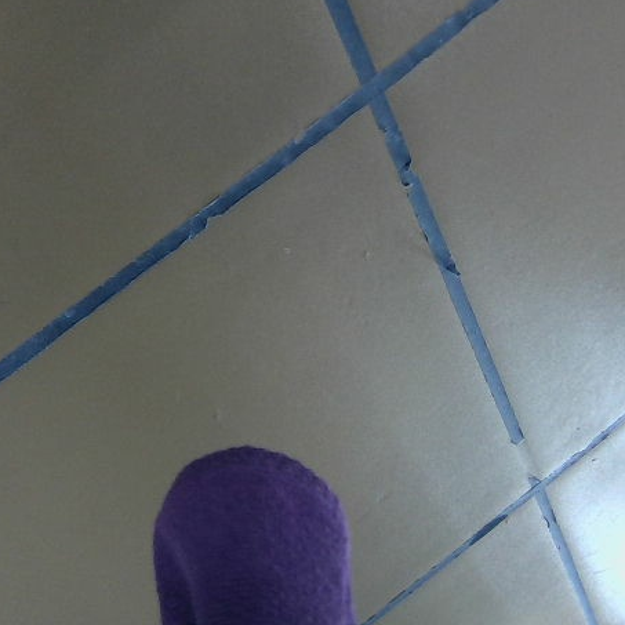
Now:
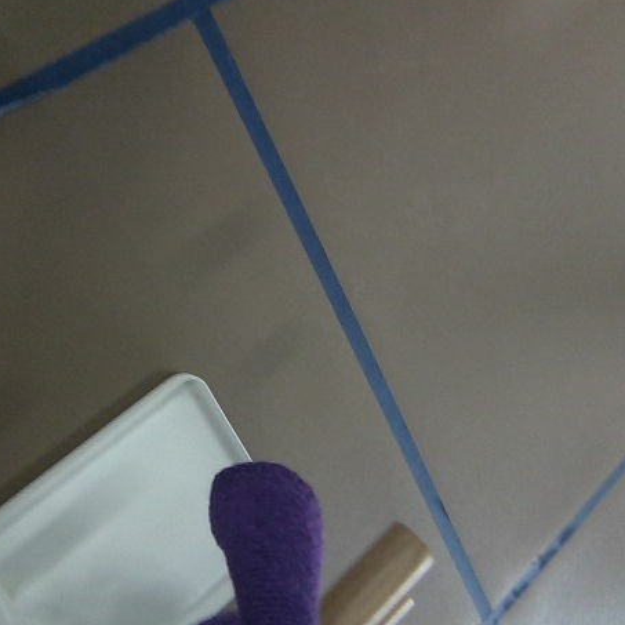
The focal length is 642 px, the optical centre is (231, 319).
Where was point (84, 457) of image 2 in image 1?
out of view
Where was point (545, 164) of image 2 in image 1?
out of view
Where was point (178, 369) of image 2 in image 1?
out of view
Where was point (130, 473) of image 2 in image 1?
out of view
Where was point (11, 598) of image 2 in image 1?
out of view
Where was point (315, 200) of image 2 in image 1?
out of view
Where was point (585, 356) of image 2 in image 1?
out of view
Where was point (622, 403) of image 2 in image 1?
out of view
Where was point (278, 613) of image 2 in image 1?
moved
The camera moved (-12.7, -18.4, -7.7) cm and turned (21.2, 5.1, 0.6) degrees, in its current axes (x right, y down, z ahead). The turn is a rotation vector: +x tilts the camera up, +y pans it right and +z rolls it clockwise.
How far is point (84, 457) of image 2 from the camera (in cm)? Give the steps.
In image 1: out of view, so can't triangulate
Estimated depth ~ 27.9 cm
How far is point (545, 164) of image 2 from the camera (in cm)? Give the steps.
In image 1: out of view, so can't triangulate
Estimated depth ~ 39.3 cm
